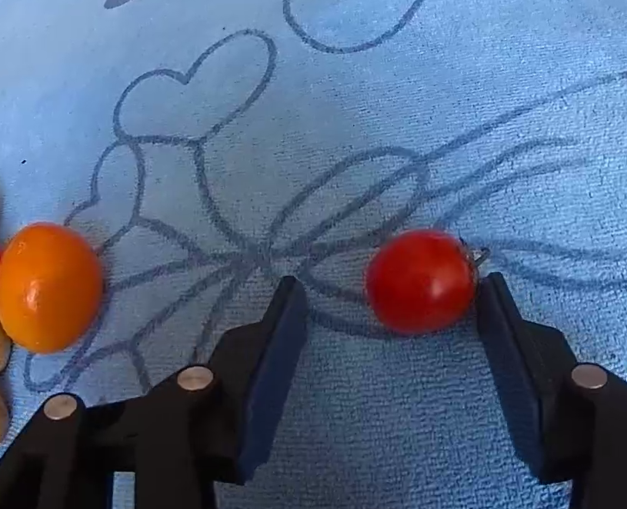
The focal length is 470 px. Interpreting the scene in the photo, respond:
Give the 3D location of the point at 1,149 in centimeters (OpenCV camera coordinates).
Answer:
(-16.8, -4.5, 20.7)

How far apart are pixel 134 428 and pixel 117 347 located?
69 millimetres

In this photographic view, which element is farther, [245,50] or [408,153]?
[245,50]

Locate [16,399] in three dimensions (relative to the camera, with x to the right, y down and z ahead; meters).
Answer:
(-0.106, 0.056, 0.139)

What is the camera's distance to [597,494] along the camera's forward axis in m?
0.05

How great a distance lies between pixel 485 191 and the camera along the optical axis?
0.14m

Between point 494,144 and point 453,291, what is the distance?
0.208 ft

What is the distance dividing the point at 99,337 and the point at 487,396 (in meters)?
0.12

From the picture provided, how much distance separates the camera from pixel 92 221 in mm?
169

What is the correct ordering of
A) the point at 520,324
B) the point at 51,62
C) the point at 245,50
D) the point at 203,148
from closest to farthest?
the point at 520,324, the point at 203,148, the point at 245,50, the point at 51,62

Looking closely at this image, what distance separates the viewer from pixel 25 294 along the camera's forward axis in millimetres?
123

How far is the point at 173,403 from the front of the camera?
0.08 meters

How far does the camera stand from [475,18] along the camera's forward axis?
0.17m

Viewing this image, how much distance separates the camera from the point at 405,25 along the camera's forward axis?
0.18m

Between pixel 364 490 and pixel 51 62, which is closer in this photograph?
pixel 364 490

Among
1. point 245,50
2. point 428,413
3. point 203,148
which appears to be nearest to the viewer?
point 428,413

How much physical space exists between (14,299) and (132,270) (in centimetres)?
4.3

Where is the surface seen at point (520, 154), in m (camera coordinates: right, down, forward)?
(0.067, -0.031, 0.141)

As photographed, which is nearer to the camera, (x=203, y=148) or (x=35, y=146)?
(x=203, y=148)

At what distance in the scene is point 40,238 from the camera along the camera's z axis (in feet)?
0.42

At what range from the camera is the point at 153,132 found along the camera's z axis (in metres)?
0.18

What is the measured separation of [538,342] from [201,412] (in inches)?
2.50
